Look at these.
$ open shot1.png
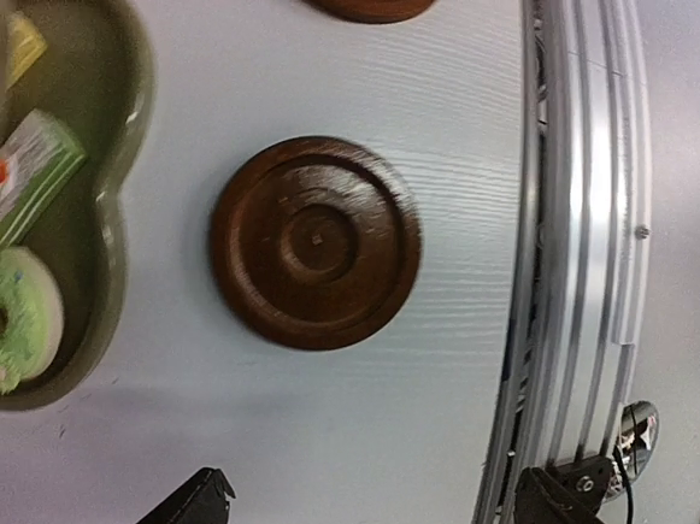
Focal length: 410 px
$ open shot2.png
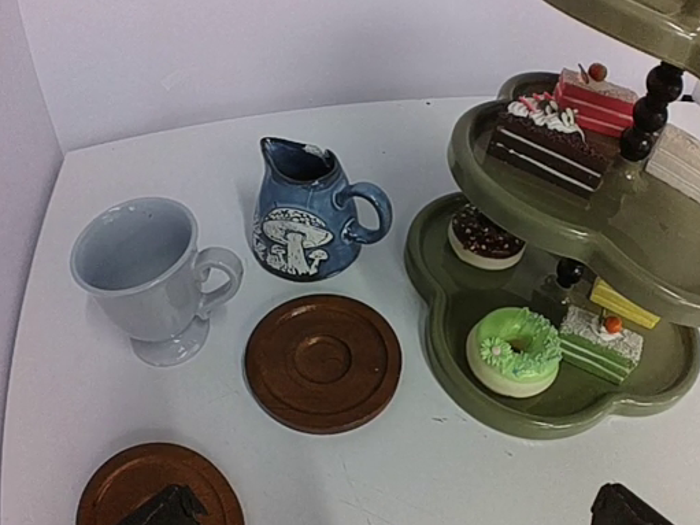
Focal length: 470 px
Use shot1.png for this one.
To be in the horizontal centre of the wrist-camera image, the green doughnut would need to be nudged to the right.
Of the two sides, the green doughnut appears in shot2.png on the right.
